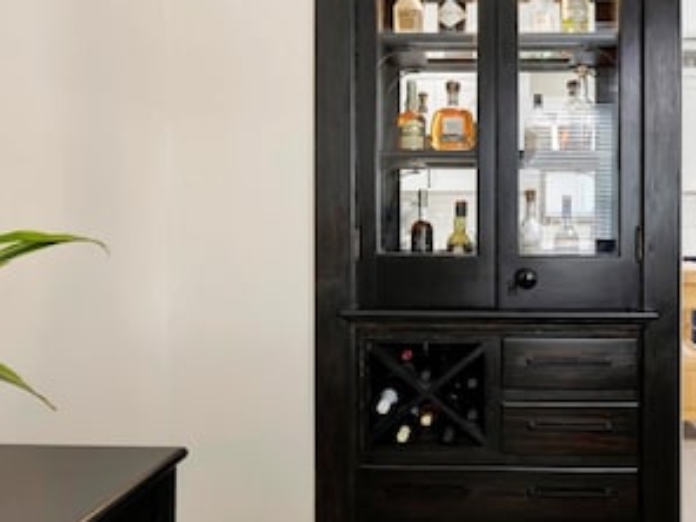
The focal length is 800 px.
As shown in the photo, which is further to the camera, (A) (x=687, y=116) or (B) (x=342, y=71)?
(A) (x=687, y=116)

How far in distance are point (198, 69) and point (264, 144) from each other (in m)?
0.31

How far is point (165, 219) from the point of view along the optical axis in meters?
2.63

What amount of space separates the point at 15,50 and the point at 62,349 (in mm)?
700

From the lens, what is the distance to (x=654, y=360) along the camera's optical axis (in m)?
2.32

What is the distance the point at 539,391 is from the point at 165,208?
1.29 m

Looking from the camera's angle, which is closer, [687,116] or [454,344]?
[454,344]

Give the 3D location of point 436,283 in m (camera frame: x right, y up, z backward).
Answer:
(0.28, -0.07, -2.49)

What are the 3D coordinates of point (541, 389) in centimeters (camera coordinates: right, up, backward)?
(60, -39, -240)

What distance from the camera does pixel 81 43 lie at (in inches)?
85.6

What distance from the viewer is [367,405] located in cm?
254

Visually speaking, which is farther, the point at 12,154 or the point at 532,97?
the point at 532,97

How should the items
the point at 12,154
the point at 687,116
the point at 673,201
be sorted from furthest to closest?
the point at 687,116
the point at 673,201
the point at 12,154

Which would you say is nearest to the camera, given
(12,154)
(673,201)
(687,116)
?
(12,154)

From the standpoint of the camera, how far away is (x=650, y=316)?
2314 mm

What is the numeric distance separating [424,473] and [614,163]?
113 cm

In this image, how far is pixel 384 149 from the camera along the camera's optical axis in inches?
101

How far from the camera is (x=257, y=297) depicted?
2597 millimetres

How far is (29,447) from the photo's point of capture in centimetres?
150

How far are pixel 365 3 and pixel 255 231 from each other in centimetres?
79

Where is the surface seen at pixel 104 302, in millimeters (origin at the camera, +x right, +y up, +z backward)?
(-630, -109, -2288)

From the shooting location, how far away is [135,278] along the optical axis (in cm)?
245

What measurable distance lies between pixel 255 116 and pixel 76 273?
0.75m
